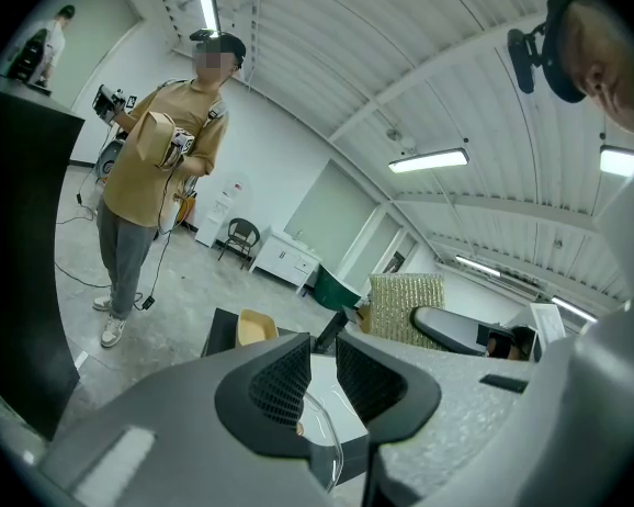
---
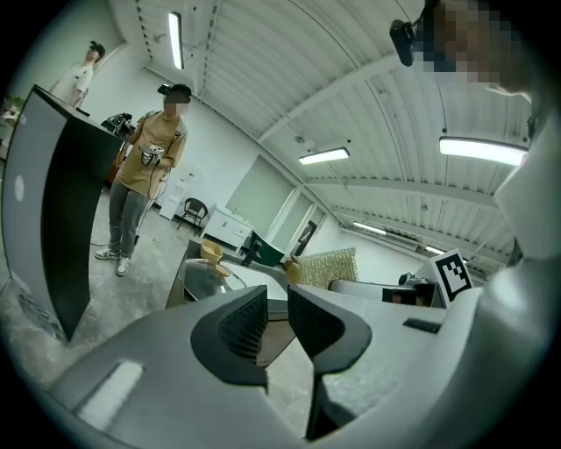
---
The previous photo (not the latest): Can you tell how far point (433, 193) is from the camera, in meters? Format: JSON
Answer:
{"result_m": 2.60}
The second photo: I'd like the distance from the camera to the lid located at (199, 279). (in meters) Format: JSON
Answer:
{"result_m": 0.46}
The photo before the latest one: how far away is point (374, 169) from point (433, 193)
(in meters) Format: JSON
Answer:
{"result_m": 1.25}
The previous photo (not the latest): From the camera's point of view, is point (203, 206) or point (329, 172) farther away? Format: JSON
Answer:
{"result": "point (329, 172)"}
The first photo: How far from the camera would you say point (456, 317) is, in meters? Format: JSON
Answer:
{"result_m": 0.13}
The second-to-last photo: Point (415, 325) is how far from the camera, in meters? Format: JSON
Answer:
{"result_m": 0.15}
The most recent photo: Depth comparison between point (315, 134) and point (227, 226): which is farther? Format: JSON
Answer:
{"result": "point (227, 226)"}
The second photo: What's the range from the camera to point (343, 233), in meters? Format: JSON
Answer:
{"result_m": 5.46}
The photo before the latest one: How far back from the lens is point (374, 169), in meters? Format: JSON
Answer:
{"result_m": 3.06}
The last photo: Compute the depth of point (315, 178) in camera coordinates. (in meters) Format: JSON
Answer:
{"result_m": 3.83}
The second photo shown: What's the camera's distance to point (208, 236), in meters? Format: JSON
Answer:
{"result_m": 2.92}
